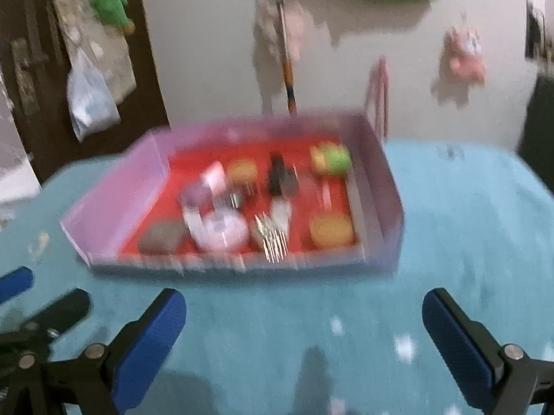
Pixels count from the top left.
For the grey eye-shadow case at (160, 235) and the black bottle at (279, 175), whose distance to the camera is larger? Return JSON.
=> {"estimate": "black bottle"}
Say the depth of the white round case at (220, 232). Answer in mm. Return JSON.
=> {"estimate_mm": 255}
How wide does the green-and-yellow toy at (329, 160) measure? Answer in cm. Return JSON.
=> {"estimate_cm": 4.6}
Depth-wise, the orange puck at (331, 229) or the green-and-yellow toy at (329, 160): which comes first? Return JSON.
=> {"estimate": "orange puck"}
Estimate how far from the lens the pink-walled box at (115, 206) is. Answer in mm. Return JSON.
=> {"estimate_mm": 302}
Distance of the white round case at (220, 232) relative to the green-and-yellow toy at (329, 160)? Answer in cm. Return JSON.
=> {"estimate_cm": 14.9}
